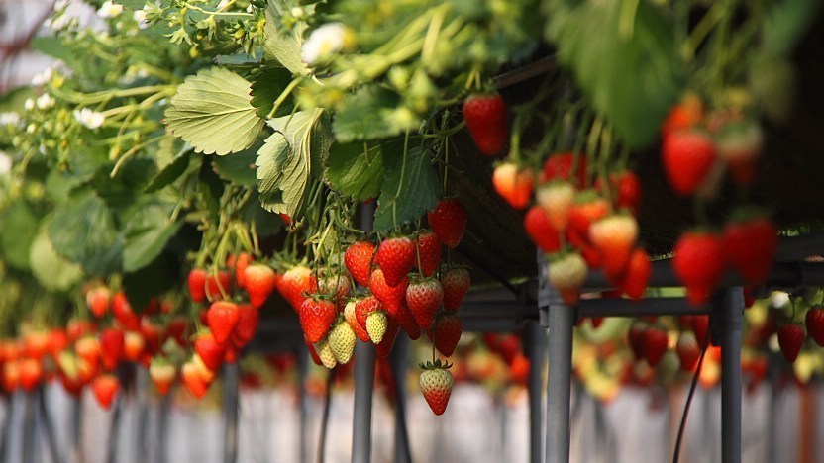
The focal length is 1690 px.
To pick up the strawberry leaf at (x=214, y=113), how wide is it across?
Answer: about 7 cm
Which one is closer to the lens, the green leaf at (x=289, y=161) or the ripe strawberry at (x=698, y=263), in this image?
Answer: the ripe strawberry
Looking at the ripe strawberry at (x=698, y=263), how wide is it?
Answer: about 3 cm
